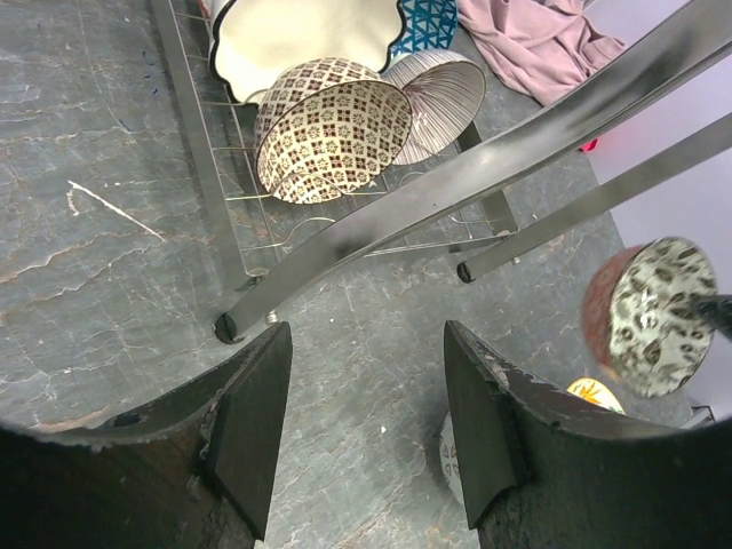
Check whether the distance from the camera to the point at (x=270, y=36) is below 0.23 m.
no
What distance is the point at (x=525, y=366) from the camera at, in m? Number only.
0.480
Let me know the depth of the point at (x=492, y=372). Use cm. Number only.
9.9
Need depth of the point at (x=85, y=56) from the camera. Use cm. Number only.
32.3
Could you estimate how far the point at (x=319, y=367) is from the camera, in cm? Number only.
34.3
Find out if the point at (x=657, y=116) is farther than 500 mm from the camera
yes
